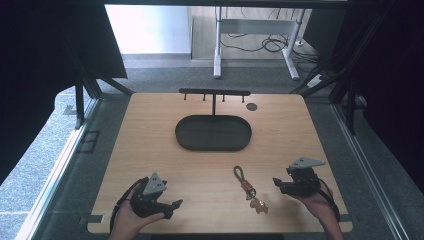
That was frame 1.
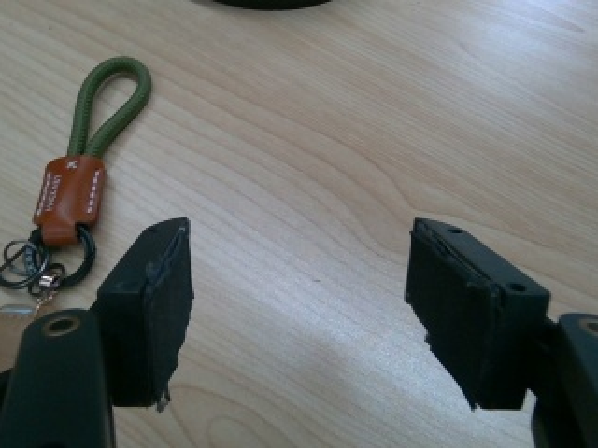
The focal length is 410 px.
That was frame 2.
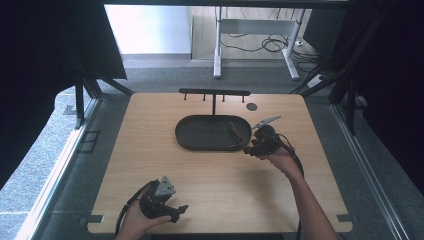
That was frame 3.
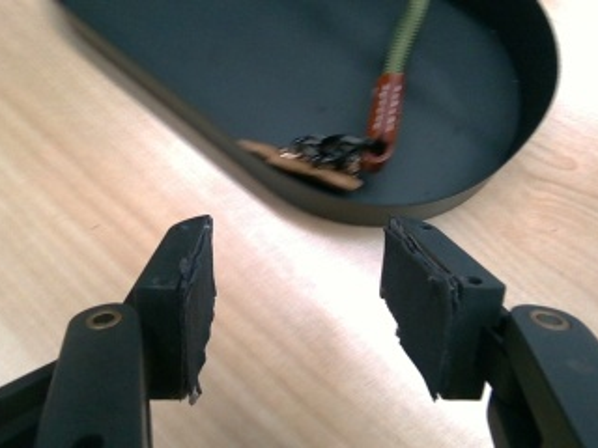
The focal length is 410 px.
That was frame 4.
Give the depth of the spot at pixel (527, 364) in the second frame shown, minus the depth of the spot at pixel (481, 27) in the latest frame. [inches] -5.9 inches.
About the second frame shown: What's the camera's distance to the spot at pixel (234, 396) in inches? About 5.8 inches.
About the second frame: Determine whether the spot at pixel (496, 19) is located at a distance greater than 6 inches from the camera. Yes.
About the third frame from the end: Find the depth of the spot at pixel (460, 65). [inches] About 8.9 inches.
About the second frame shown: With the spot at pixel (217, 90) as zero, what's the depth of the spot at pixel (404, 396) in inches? About -2.0 inches.
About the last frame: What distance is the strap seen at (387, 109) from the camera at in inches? About 7.9 inches.
